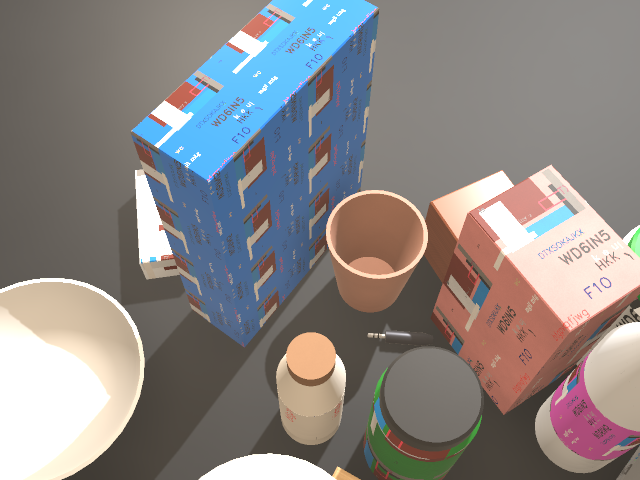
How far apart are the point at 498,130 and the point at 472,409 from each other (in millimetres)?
338

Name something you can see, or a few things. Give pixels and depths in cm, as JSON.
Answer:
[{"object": "box", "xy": [261, 155], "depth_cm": 41.6}, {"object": "bottle", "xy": [311, 389], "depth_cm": 45.8}]

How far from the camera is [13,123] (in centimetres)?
68.9

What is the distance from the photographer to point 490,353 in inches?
20.72

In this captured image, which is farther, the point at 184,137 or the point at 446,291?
the point at 446,291

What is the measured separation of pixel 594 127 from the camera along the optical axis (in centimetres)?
69.3

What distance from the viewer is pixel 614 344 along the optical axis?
427mm

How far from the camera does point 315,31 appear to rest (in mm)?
431

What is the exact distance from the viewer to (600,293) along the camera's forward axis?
428 mm

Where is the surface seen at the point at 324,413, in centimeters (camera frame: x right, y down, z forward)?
(0.3, 11.2, 48.3)

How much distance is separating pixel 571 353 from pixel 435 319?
0.120 m

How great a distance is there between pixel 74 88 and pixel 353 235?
320 millimetres

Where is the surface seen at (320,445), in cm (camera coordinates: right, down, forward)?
(0.0, 15.1, 54.8)

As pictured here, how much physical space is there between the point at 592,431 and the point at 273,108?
282mm

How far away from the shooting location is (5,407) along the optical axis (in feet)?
1.822

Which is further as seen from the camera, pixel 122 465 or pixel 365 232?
pixel 365 232

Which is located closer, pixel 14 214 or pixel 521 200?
pixel 521 200

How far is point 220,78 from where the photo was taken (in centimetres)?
41.3
